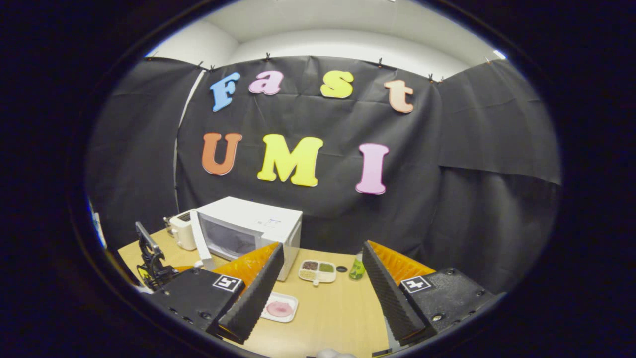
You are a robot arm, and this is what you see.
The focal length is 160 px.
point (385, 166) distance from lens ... 83.7cm
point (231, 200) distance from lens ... 77.6cm
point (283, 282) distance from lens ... 50.9cm
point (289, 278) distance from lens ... 54.2cm
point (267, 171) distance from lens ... 92.1cm
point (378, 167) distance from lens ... 85.0cm
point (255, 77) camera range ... 80.0cm
